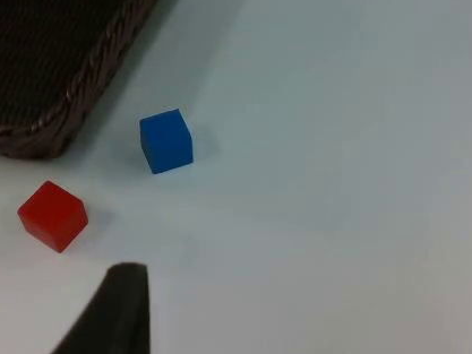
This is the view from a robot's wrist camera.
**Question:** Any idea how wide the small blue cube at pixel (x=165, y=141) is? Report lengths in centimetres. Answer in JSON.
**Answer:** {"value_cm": 3.7}

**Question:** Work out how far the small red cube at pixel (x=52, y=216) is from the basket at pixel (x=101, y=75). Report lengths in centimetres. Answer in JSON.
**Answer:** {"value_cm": 10.7}

